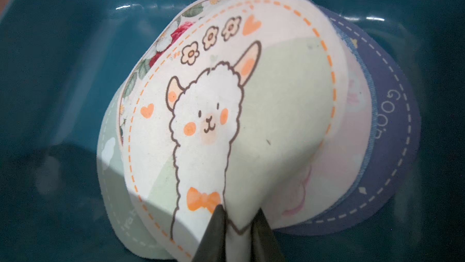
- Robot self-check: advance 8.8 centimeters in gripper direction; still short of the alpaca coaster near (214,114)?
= no
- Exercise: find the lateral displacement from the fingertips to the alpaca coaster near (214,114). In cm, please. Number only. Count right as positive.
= -2
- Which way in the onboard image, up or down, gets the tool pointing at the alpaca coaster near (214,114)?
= up
